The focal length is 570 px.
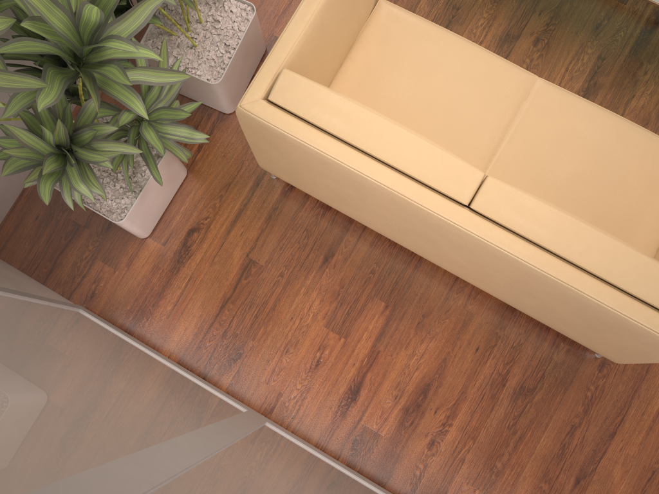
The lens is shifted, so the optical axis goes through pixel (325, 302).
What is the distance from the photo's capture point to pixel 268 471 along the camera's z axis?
69.1 inches

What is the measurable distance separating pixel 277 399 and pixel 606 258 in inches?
60.3

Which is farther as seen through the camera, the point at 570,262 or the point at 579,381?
the point at 579,381

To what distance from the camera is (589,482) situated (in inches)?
101

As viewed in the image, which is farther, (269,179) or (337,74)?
(269,179)

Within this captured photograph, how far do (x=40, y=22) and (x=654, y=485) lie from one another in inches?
113

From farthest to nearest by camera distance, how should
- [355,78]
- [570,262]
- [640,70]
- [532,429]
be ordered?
[640,70] → [532,429] → [355,78] → [570,262]

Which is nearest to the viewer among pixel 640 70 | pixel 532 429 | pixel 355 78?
pixel 355 78

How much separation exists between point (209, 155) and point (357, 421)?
149cm

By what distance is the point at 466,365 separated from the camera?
2647mm

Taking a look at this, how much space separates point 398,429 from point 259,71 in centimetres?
164

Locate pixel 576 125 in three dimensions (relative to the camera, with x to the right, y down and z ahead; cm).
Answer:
(103, -72, 232)

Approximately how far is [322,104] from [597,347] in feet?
4.87

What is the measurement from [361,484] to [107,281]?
5.10ft

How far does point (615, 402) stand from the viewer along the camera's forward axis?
2.59 metres

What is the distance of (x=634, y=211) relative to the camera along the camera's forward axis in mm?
2276

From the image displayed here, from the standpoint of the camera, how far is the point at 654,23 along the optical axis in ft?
9.18

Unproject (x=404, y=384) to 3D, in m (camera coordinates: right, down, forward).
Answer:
(0.37, 0.39, 2.65)

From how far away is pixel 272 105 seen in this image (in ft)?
6.62

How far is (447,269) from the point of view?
250 cm

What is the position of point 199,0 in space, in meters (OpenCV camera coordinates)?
(-0.58, -1.39, 2.62)

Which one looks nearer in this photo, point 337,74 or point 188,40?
point 337,74

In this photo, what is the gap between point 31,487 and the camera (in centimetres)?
87
